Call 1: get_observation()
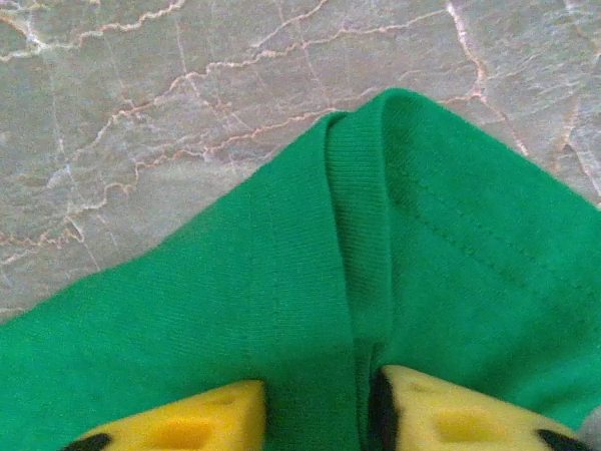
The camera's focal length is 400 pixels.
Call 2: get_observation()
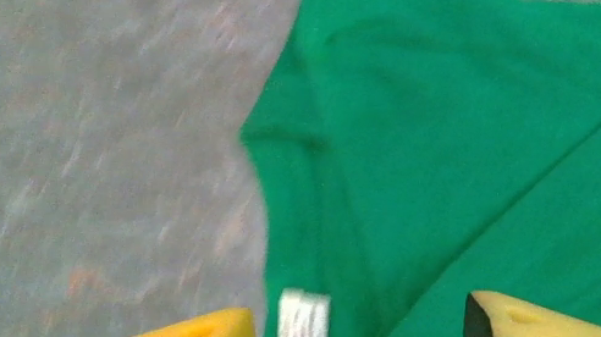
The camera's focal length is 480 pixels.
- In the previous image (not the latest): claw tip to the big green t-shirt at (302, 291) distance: 2.6cm
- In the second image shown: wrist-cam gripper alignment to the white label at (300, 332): 2.4cm to the left / 9.2cm down
